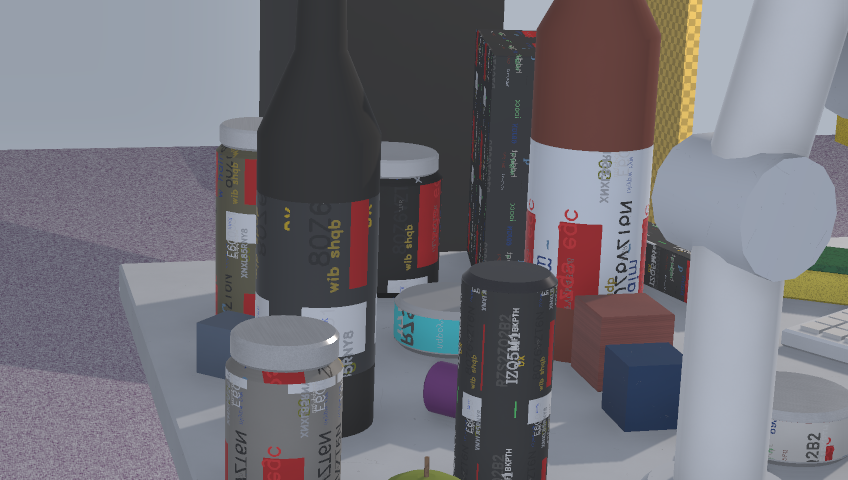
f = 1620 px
> From this vantage point, how far off is the jar at pixel (283,400) (centimetres)?
86.9
> From the camera, how far is the cube at pixel (642,385) (centimetres)?
102.6
> Pixel (538,272) is how far from the camera (centimetres)?
89.0
